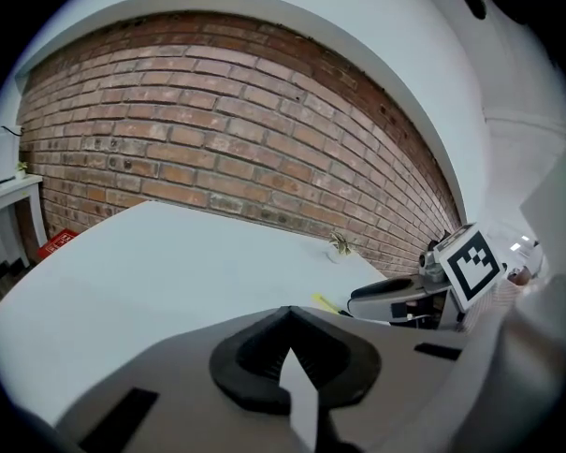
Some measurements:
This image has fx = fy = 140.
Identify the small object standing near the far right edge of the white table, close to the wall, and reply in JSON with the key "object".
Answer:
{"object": "potted plant"}
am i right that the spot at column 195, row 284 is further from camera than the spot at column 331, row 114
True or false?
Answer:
false
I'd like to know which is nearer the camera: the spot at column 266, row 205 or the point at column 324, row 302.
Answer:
the point at column 324, row 302
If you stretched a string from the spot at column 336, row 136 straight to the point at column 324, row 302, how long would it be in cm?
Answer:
51.0 centimetres
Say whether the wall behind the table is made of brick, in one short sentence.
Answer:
Yes, the wall behind the table is brick.
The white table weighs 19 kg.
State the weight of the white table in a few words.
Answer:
19 kg
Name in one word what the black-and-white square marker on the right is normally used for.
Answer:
Tracking
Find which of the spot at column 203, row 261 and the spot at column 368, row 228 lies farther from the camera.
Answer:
the spot at column 368, row 228
